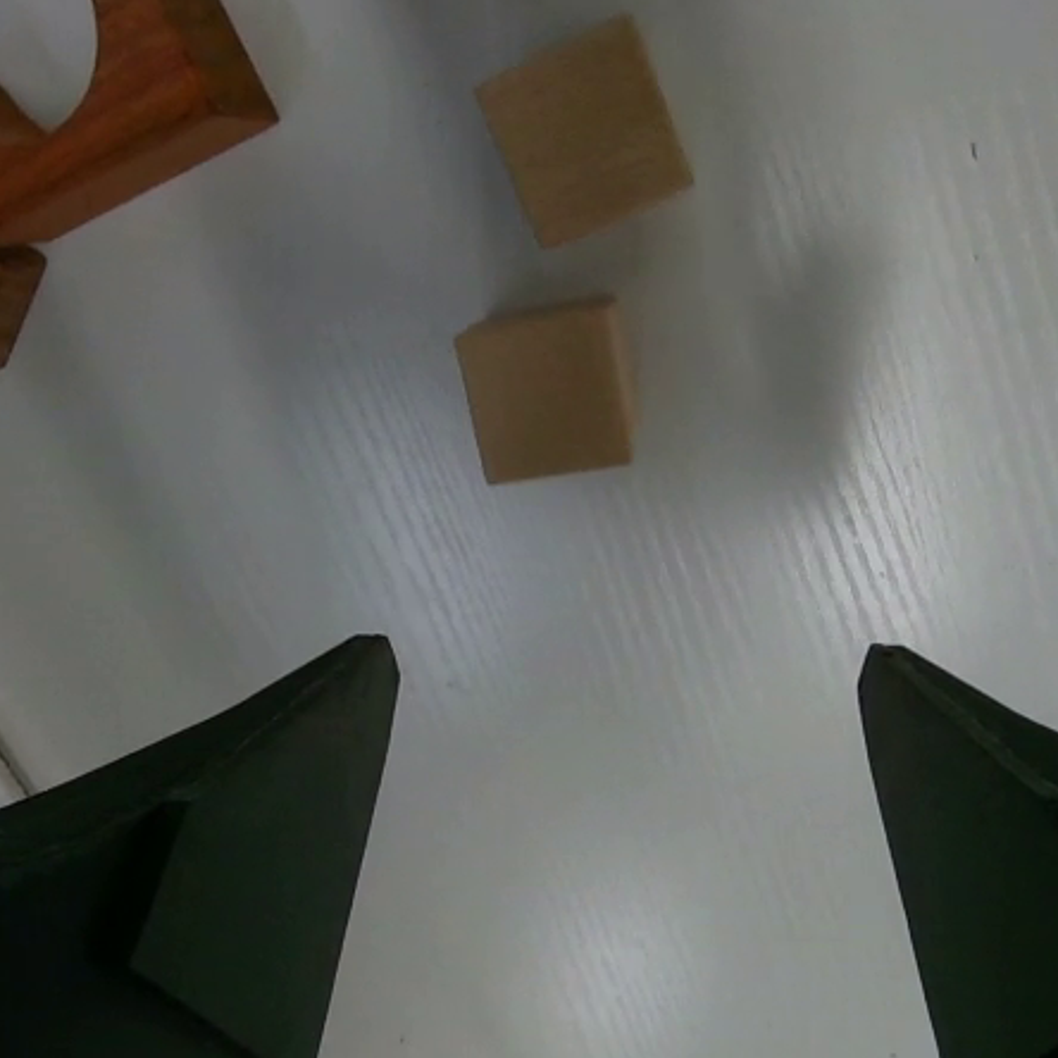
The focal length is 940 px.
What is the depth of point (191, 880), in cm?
8.3
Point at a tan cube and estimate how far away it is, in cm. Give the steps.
Position in the image: (580, 117)
Edges: (550, 49), (623, 217)
Apparent span = sqrt((623 - 550)**2 + (217 - 49)**2) = 183 px
Real span ~ 3.0 cm
Distance from the camera = focal length * real span / apparent span = 940 * 3.0 / 183 = 15.4 cm
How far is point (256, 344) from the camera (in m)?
0.204
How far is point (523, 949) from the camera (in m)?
0.260
